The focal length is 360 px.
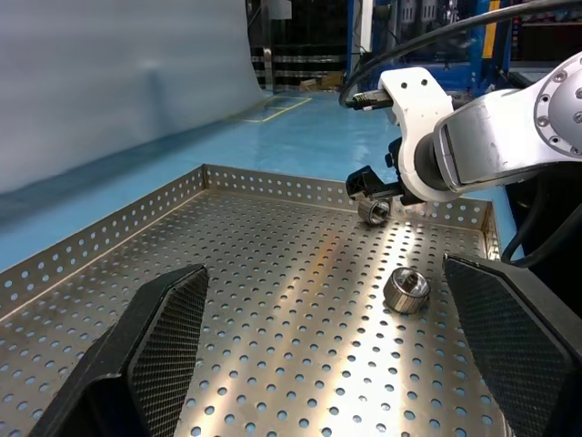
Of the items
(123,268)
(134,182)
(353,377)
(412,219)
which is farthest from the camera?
(134,182)

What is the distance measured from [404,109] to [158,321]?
0.253 meters

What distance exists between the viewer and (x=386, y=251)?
37.9 cm

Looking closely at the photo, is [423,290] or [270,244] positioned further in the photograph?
[270,244]

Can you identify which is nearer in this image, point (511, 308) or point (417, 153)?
point (511, 308)

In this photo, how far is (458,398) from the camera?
227 mm

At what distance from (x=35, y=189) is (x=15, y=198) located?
0.033 m

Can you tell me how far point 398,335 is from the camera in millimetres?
274

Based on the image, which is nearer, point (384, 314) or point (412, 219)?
point (384, 314)

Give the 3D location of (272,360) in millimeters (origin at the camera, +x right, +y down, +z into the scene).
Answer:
(-14, 100, 255)

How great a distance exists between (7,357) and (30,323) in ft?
0.118

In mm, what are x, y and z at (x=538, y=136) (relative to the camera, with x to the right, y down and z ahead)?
(144, -50, 206)

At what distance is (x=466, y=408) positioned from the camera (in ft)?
0.727

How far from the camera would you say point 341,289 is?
1.072ft

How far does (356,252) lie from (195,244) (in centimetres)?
17.8

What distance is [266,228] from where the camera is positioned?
43.1 cm

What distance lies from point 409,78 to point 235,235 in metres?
0.245

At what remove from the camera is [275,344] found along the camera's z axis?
0.882 feet

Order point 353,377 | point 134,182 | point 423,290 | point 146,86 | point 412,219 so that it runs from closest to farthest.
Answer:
1. point 353,377
2. point 423,290
3. point 412,219
4. point 134,182
5. point 146,86

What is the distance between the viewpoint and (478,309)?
88 millimetres

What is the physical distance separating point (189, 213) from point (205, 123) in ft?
1.774

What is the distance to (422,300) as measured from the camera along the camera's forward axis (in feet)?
0.954

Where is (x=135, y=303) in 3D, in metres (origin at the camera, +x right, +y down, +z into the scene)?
(-0.034, 0.018, 0.078)
